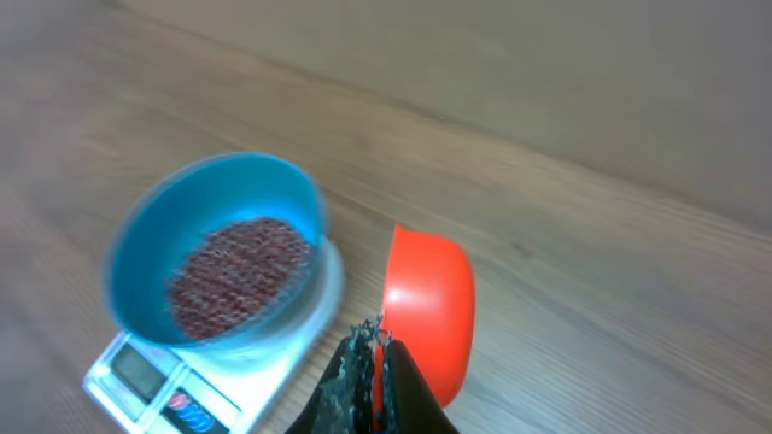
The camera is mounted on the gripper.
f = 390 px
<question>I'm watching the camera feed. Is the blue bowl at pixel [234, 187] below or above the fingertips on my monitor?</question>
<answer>Above.</answer>
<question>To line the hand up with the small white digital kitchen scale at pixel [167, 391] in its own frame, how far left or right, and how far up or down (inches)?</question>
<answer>Left: 7.0 inches, down: 7.5 inches.</answer>
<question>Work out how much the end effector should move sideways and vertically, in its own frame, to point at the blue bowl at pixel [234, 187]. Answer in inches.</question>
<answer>Left: 5.4 inches, down: 2.1 inches.</answer>
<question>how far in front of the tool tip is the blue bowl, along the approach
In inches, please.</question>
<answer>10.4 inches.</answer>
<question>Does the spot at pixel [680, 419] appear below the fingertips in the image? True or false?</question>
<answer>True.</answer>
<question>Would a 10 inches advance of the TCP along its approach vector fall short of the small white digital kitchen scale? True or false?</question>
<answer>False.</answer>
